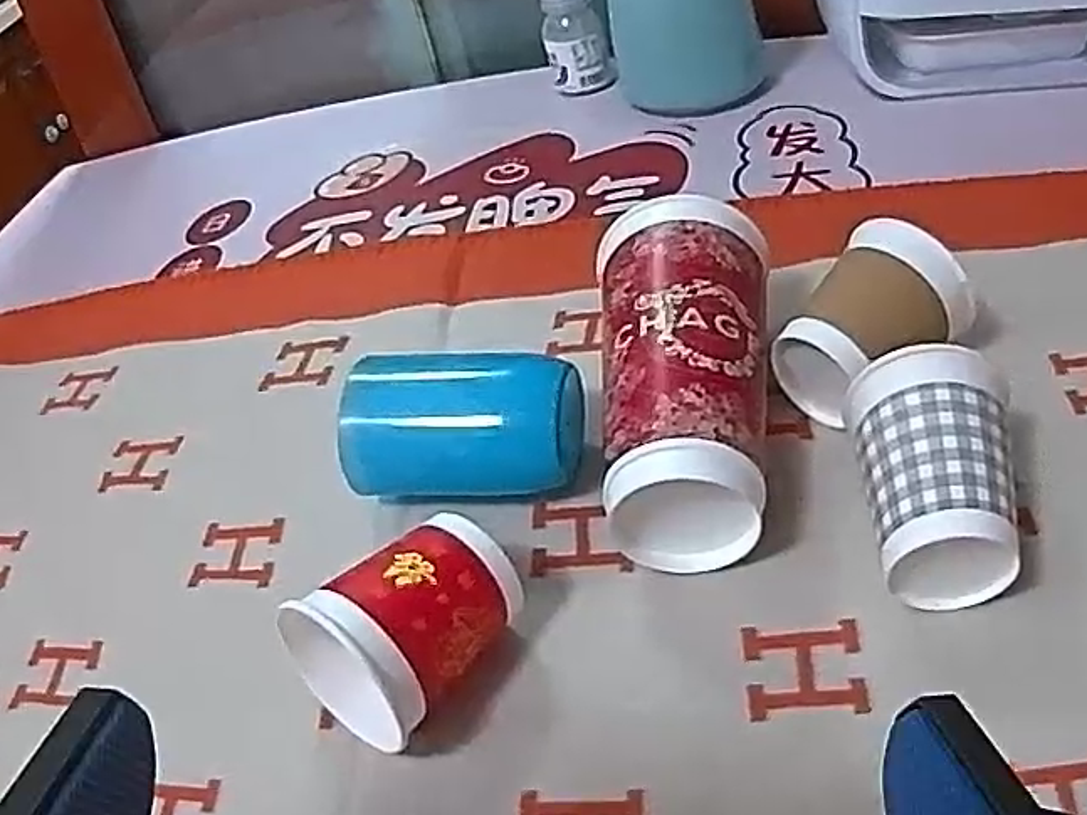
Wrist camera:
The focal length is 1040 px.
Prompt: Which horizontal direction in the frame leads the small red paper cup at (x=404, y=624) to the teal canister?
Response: Right

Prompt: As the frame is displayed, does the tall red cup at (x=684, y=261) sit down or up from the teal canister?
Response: Down

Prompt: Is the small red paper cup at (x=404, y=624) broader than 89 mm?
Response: No

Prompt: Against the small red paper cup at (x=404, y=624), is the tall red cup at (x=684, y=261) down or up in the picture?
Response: Up

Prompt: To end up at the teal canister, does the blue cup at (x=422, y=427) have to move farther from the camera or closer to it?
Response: Farther

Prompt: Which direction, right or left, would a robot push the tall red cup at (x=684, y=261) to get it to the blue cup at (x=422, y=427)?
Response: Left

